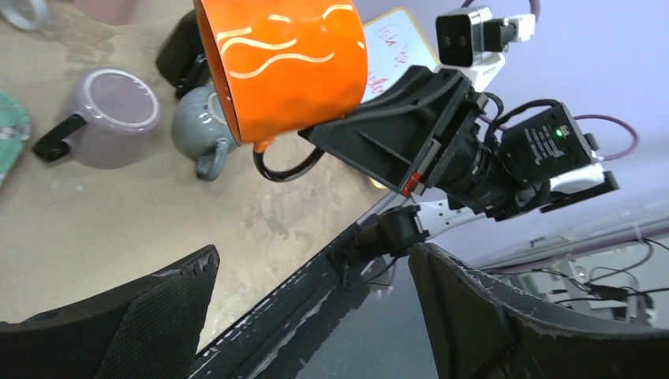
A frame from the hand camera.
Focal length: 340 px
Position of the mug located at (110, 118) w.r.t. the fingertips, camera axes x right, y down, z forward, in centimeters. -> [-22.4, -10.0, 19.0]
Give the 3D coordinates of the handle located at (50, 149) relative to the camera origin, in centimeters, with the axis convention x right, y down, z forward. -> [-28.4, -4.2, 32.9]
